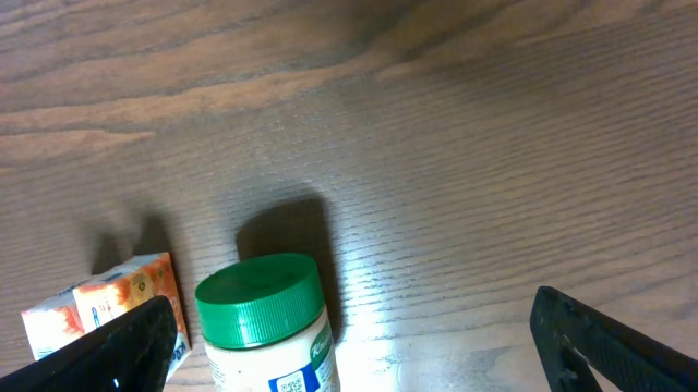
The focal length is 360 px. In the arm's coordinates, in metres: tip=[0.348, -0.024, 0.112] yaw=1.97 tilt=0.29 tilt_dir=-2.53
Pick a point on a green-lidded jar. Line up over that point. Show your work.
Green-lidded jar: pixel (260, 301)
Spot straight below the gripper: (359, 223)
Error right in the image: about -0.042 m
Error up in the image: about -0.022 m
Image right, in the arm's axes = (cos(yaw), sin(yaw)) = (cos(1.97), sin(1.97)) = (-0.389, 0.921)
Image up, in the arm's axes = (-sin(yaw), cos(yaw)) = (-0.921, -0.389)
Move = error right * image right + error up * image up = -0.042 * (-0.389, 0.921) + (-0.022) * (-0.921, -0.389) = (0.037, -0.030) m
New position = tip + move = (0.348, -0.024) + (0.037, -0.030) = (0.385, -0.054) m
Distance to move = sqrt(0.037^2 + (-0.030)^2) = 0.048 m
Lined up already (within 0.02 m)? 0.048 >= 0.02, so no
